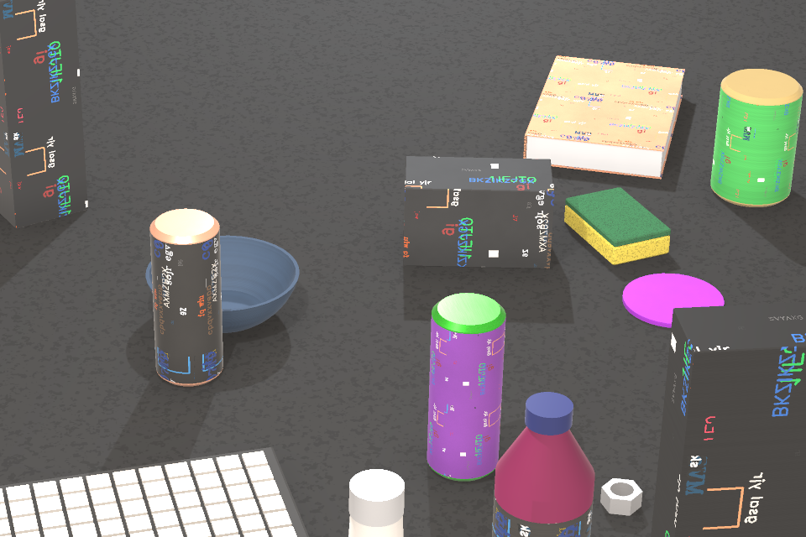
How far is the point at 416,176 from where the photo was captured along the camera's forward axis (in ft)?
5.873

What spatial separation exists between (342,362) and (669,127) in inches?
19.33

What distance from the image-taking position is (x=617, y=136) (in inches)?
77.70

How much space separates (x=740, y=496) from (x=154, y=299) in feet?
1.642

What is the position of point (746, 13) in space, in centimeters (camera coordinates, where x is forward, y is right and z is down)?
(232.3, 38.3, -28.4)

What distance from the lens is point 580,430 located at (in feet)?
5.219

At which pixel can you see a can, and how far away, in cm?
(756, 137), 187.8 cm

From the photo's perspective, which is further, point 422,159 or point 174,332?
point 422,159

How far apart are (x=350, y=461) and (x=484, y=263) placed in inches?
12.48

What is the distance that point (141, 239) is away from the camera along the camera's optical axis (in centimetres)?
184.0

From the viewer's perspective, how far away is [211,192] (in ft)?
6.302

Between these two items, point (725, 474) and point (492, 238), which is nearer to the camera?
point (725, 474)

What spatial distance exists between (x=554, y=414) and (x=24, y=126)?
27.44 inches

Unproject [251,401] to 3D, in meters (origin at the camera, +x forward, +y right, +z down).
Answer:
(1.617, -0.118, 0.103)

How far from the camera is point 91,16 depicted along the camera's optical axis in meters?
2.278

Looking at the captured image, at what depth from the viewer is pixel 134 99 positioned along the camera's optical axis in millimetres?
2094

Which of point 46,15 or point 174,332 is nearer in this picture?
point 174,332

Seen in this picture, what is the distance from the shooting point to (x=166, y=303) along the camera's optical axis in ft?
5.236

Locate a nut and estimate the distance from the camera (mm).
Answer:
(621, 497), 1493 mm
